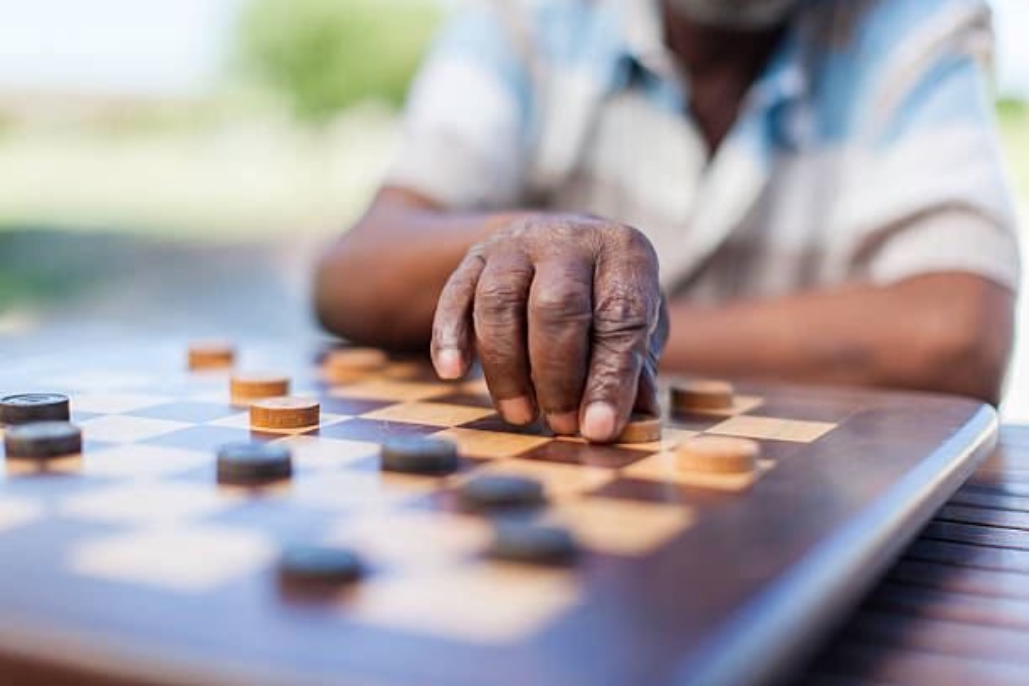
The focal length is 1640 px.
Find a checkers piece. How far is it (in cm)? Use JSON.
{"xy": [501, 491], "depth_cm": 58.9}
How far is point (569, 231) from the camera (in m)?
0.75
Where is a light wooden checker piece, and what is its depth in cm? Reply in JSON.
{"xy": [284, 412], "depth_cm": 71.9}
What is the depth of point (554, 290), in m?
0.71
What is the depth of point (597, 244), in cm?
74.4
